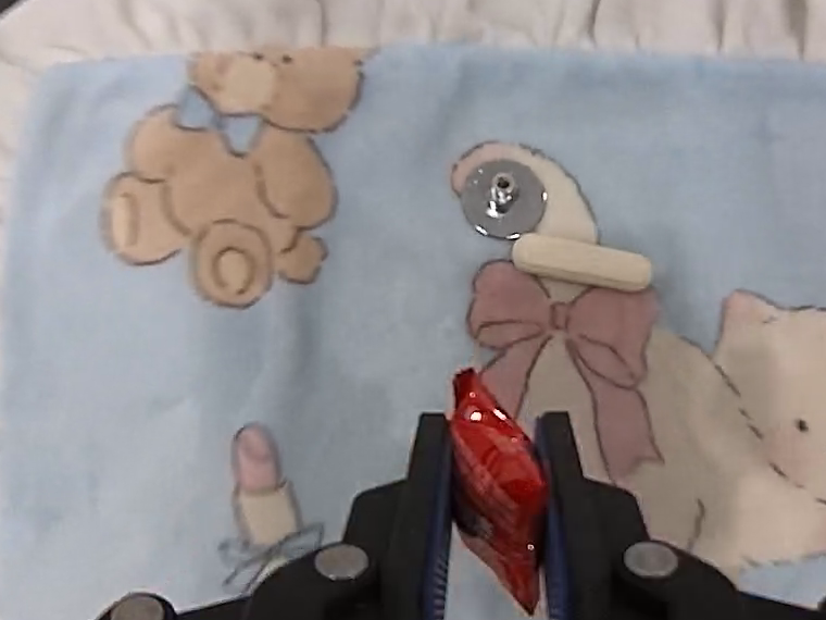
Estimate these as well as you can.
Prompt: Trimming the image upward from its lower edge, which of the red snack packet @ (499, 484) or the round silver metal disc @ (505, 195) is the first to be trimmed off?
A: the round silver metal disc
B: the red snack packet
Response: B: the red snack packet

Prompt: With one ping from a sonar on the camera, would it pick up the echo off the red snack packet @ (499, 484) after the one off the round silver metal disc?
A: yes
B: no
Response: B: no

